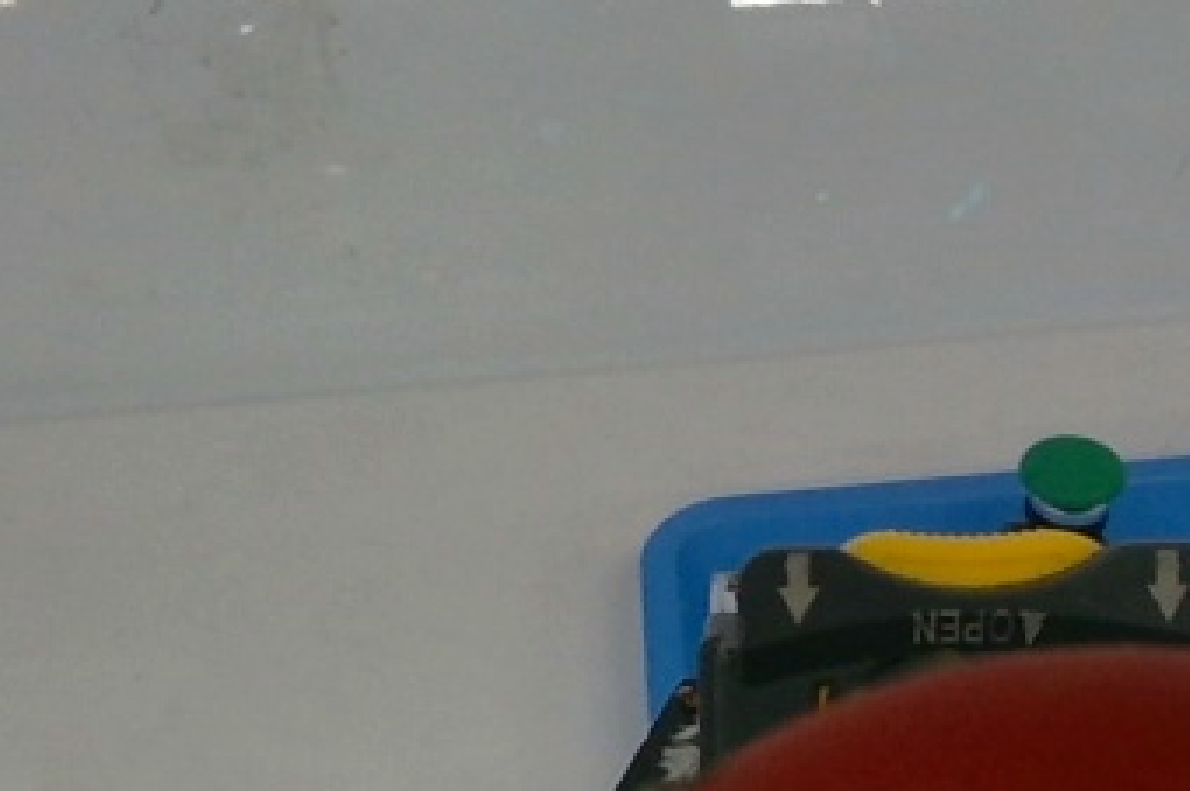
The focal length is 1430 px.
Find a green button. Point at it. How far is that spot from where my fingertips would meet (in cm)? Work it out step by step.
Where the fingertips would meet: at (932, 740), depth ~ 10.0 cm
Green button: at (1072, 474), depth ~ 50.5 cm
Forward = object depth - fingertip depth = 50.5 - 10.0 = 40.5 cm
Right of the fingertips ~ 8.5 cm
Down from the fingertips ~ -0.3 cm
Distance = sqrt(forward**2 + right**2 + down**2) = sqrt(40.5**2 + 8.5**2 + (-0.3)**2) = 41.4 cm
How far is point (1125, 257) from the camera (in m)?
0.738
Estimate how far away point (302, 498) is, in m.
0.621
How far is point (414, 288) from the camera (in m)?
0.692
